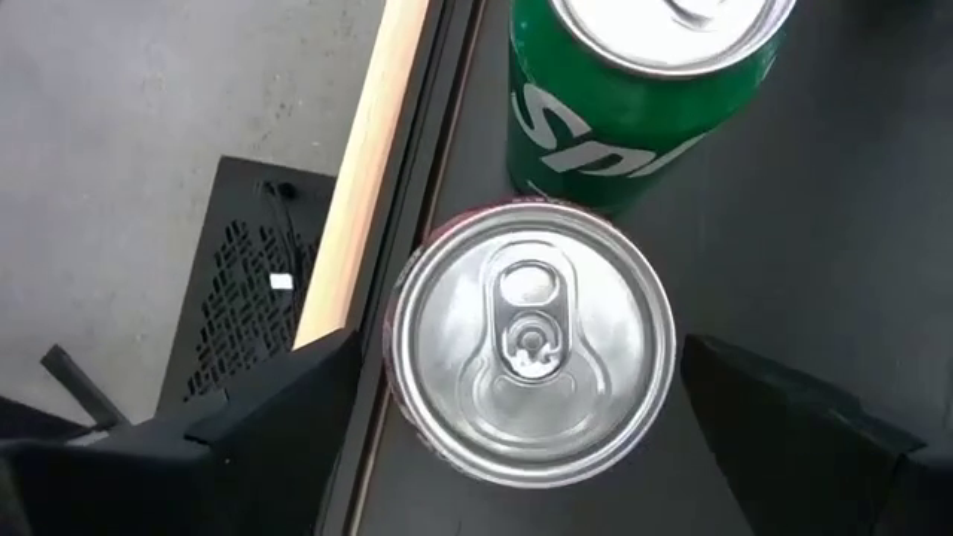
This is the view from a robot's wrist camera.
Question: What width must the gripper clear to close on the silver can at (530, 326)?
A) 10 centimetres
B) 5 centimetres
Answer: B

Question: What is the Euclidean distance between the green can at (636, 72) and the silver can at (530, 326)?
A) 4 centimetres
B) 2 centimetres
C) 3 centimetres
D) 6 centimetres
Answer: D

